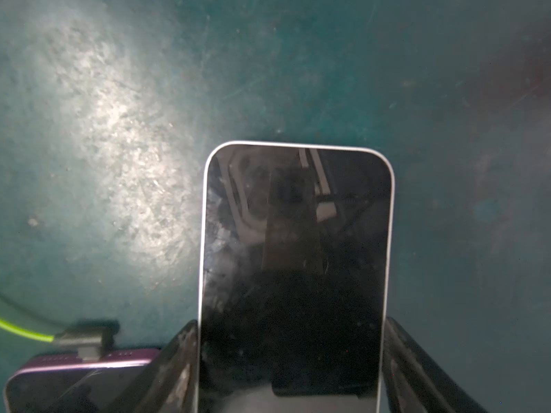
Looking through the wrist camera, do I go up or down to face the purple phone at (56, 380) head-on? Down
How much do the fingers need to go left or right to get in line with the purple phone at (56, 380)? Left by 104 millimetres
